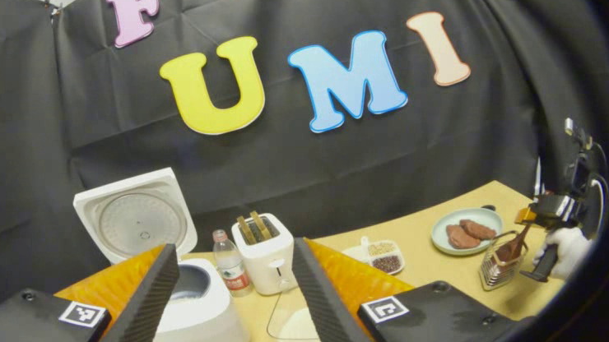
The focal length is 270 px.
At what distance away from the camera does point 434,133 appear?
86.4 centimetres

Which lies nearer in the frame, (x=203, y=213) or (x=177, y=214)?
(x=177, y=214)

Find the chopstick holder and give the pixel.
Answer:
(497,269)

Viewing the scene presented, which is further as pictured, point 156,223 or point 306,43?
point 306,43

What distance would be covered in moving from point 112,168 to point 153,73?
0.455 metres

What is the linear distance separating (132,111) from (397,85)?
37.25 inches

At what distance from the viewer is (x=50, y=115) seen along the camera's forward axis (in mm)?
667

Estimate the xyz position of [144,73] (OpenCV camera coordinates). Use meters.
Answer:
(-0.566, -0.395, 0.754)

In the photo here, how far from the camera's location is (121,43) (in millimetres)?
724

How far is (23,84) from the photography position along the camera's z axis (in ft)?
1.698

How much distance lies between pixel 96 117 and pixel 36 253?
667mm

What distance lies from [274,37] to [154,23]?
0.489 meters

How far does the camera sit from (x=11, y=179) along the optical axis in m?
0.471

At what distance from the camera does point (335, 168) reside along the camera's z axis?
0.882m

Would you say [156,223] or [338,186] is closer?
[156,223]

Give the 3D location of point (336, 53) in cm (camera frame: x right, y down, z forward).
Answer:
(12.4, -42.1, 78.0)

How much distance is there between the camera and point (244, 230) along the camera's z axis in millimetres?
665

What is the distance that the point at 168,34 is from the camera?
0.736 m
